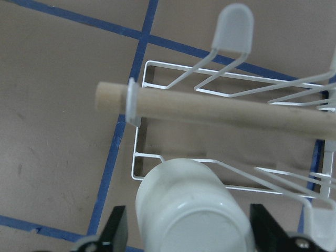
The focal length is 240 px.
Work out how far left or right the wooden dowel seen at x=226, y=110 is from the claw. Right: 1.4cm.
